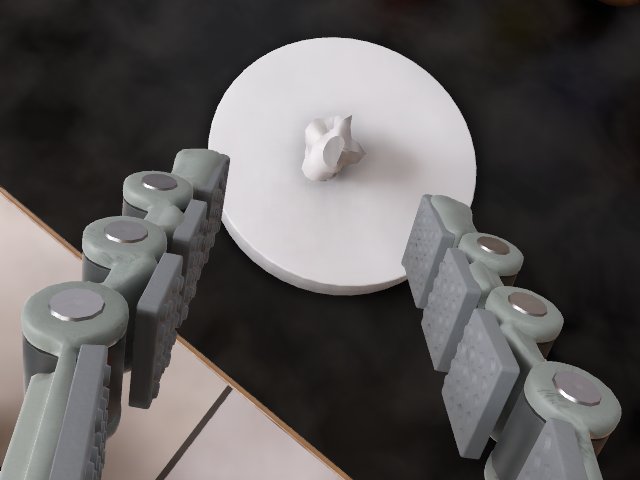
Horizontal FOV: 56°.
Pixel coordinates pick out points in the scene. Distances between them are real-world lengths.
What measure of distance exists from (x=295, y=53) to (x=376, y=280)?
0.122 metres

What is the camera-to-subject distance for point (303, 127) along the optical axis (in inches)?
11.47

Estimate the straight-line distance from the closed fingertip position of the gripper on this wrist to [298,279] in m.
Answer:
0.127

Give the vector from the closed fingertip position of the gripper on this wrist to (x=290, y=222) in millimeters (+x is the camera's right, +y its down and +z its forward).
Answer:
(-13, -9, 126)

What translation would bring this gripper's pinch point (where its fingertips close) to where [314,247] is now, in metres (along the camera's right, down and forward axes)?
(-0.002, 0.003, 0.124)

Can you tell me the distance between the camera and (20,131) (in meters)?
0.292

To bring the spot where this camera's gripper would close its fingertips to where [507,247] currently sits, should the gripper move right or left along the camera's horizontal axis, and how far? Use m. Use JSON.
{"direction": "right", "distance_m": 0.044}

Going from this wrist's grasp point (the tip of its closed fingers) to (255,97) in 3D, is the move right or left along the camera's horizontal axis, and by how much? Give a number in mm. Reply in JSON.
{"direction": "left", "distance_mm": 31}

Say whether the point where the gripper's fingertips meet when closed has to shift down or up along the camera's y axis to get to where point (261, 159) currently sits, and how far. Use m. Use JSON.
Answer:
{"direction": "up", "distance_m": 0.038}

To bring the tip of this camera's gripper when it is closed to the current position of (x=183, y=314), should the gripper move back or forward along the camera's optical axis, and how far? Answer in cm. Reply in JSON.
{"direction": "back", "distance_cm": 2.3}

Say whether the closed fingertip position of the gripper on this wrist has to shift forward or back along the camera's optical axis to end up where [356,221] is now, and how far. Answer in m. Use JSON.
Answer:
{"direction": "forward", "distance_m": 0.131}

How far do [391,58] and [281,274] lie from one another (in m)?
0.126

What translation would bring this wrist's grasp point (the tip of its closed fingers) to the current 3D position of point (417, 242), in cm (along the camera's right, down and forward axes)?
(2.6, 0.0, 1.2)

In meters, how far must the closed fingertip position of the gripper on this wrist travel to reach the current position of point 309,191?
0.134

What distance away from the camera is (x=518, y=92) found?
1.112 ft

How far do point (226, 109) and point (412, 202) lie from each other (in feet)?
0.325

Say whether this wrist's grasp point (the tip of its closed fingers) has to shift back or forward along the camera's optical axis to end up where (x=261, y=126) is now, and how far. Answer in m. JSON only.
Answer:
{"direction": "forward", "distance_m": 0.139}

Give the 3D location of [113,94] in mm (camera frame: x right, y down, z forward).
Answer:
(-104, -73, 305)

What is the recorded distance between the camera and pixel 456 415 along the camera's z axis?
0.114 m

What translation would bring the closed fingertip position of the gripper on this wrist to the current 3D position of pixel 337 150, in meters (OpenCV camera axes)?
(0.006, -0.034, 0.072)
